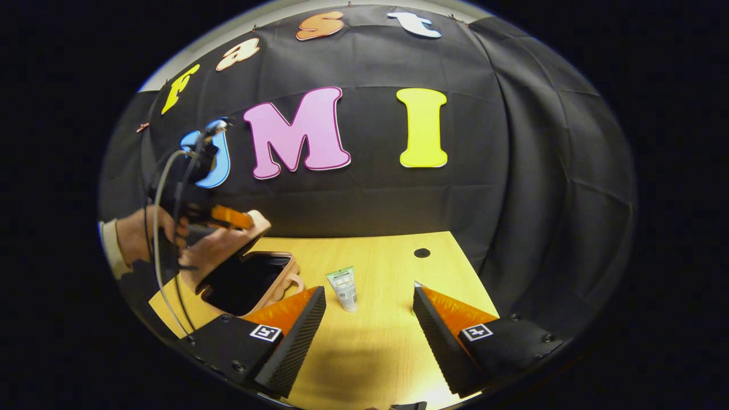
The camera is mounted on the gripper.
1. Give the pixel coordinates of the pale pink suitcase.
(x=267, y=293)
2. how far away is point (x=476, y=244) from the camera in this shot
702 millimetres or so.
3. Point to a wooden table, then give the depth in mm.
(x=370, y=347), 261 millimetres
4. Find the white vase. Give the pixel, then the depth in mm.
This photo doesn't show any white vase.
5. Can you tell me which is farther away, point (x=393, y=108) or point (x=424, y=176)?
Looks like point (x=424, y=176).
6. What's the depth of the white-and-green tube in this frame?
The depth is 338 millimetres.
